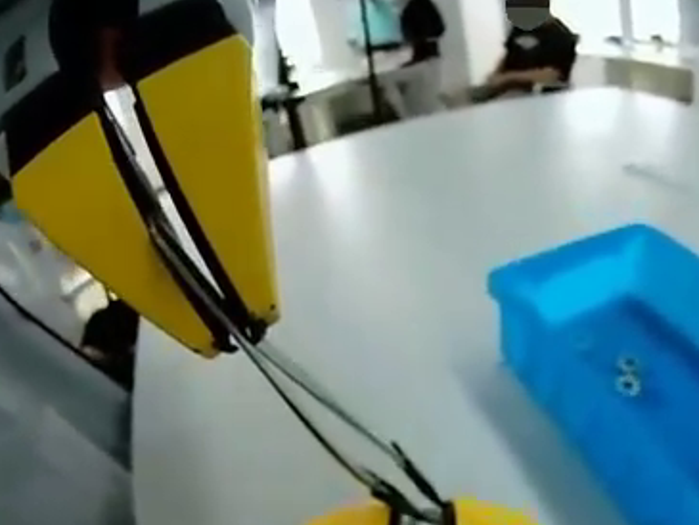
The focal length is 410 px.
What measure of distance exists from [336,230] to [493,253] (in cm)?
16.3

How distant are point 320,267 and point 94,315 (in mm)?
721

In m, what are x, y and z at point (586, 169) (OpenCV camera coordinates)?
(0.281, -0.120, 0.423)

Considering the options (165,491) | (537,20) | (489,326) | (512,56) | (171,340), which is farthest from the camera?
(512,56)

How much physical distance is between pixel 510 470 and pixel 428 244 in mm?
217

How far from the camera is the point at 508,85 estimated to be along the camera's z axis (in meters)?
1.88

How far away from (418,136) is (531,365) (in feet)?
1.77

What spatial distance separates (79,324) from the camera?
0.78 metres

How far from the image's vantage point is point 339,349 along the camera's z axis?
0.851 feet

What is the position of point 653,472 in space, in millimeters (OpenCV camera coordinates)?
(106, 74, 100)

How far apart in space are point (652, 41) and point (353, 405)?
5.26 metres

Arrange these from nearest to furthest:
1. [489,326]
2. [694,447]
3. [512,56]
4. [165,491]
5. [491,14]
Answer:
[694,447]
[165,491]
[489,326]
[512,56]
[491,14]

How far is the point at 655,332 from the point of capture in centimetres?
19.2

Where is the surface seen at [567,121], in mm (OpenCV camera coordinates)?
(372, -260, 613)

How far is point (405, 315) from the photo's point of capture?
27.2 centimetres

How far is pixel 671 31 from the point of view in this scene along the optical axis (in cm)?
327.2

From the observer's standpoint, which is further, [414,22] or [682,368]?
[414,22]

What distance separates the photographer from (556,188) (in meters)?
0.39

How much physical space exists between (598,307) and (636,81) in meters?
2.98

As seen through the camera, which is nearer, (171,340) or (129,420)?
(129,420)

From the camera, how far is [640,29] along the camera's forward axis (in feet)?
11.22

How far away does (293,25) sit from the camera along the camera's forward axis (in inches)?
126.66

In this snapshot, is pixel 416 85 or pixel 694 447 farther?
pixel 416 85
